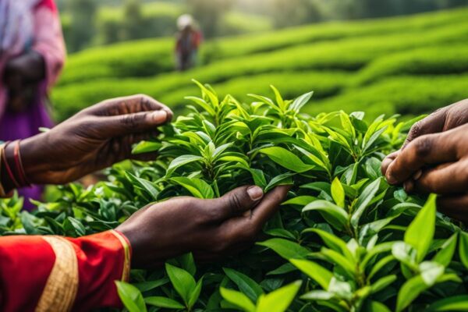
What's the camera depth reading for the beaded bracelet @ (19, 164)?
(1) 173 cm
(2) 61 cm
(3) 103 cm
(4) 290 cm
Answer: (3)
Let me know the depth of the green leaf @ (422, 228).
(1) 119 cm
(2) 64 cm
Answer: (2)
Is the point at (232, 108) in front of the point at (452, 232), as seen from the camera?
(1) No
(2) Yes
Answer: (1)
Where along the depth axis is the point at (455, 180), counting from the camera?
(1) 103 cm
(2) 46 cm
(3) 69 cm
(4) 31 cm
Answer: (3)
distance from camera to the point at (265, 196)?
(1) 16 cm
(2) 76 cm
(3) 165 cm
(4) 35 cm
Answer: (2)
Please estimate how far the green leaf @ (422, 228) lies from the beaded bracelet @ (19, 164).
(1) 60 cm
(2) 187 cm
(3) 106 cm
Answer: (1)
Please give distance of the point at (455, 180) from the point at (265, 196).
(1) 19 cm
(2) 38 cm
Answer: (1)
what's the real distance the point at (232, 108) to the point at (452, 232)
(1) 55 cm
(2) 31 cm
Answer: (2)
